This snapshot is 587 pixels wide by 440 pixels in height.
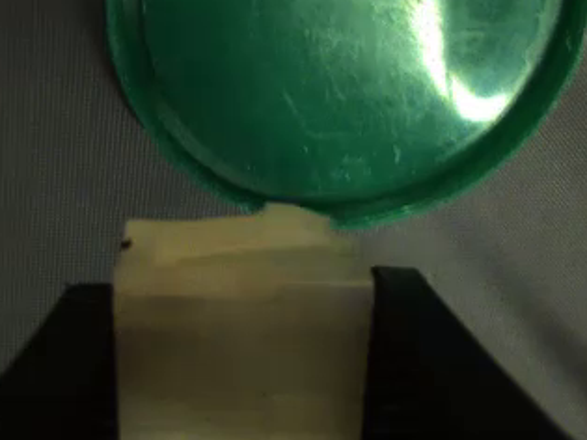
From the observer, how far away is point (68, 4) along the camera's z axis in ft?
0.60

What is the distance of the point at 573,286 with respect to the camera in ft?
0.70

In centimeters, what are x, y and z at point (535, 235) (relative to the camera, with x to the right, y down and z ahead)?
(4.4, 0.3, 21.0)

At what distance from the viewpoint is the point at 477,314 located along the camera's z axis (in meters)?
0.21

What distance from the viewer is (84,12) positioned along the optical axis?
0.18 m

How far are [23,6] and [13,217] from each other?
0.04 metres

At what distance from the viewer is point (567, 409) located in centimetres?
22.6

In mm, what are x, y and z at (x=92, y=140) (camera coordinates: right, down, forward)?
(-35, -14, 194)

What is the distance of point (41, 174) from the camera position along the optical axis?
195 millimetres

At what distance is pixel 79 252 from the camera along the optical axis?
20.2 cm

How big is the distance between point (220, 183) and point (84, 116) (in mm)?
26

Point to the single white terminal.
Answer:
[235,355]

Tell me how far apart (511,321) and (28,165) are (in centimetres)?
9.4

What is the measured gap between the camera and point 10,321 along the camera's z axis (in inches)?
8.10
